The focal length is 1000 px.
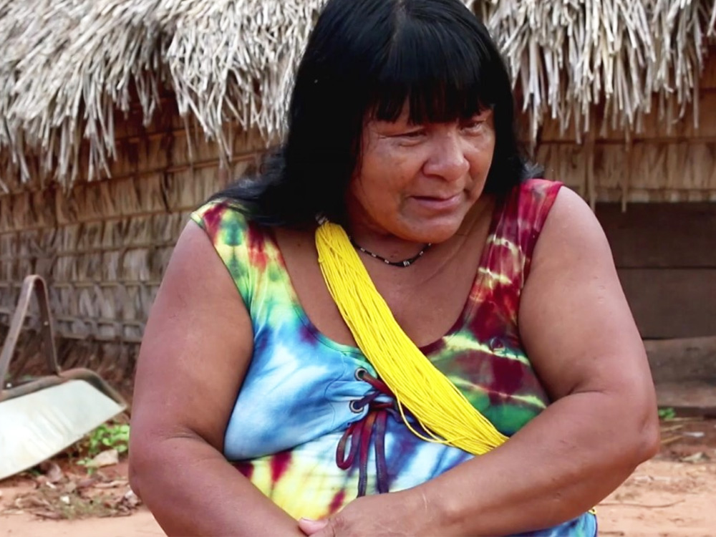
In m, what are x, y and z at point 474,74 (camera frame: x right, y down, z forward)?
(0.20, -0.33, 1.67)

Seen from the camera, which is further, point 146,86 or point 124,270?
point 124,270

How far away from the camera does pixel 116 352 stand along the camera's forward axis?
7.30m

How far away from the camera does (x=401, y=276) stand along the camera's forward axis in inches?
74.4

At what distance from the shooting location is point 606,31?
4.61 meters

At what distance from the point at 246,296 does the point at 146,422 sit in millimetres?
283

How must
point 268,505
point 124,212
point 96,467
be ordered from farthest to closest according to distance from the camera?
1. point 124,212
2. point 96,467
3. point 268,505

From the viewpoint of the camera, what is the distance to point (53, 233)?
307 inches

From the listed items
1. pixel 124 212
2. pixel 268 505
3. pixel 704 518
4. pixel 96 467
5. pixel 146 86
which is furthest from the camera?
pixel 124 212

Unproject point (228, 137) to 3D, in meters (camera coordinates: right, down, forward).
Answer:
(-0.78, -0.79, 5.98)

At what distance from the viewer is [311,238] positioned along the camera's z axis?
6.28ft

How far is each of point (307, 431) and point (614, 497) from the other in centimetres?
268

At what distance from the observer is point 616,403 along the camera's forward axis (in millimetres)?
1664

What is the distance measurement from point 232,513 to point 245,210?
22.9 inches

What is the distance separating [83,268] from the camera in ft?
24.7

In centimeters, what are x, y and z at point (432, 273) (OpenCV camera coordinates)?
(14, 1, 188)

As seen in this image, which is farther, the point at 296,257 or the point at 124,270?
the point at 124,270

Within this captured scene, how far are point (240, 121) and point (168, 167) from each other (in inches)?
54.1

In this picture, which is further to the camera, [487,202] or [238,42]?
[238,42]

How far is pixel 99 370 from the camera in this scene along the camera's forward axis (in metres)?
7.31

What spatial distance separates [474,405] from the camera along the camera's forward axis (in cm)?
177

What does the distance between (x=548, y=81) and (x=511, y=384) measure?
11.2ft

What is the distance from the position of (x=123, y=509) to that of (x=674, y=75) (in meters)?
3.34
